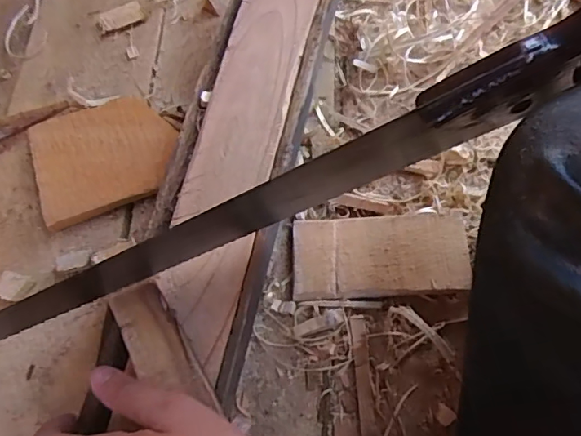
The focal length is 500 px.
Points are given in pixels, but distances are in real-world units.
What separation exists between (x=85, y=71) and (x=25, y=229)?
15.3cm

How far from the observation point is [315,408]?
0.352 m

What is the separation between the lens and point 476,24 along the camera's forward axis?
45.8 cm

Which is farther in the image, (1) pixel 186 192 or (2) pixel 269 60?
(2) pixel 269 60

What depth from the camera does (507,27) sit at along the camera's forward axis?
1.532 feet

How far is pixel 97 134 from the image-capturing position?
1.343ft

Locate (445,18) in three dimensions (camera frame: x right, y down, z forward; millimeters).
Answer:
(147, -188, 476)

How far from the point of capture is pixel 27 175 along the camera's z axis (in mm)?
417

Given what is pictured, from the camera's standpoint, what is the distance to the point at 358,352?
1.164ft

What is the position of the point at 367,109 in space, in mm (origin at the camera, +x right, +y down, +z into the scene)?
(68, -95, 441)

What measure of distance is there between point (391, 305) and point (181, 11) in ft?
1.095

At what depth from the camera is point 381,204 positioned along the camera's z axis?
399 millimetres

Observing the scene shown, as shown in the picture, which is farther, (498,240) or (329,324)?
(329,324)

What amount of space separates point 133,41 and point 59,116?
0.337ft

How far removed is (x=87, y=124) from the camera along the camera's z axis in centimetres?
41.3

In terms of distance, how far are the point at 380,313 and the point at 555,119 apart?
19.3cm

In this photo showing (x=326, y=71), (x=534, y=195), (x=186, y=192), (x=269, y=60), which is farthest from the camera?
(x=326, y=71)

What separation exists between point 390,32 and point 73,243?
12.70 inches

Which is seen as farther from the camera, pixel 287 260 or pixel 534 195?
pixel 287 260

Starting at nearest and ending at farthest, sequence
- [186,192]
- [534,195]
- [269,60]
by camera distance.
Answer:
[534,195] → [186,192] → [269,60]

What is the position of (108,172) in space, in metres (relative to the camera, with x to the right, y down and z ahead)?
(-0.144, -0.036, 0.396)

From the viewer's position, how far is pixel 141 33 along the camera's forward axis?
1.547 feet

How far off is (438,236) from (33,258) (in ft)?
1.017
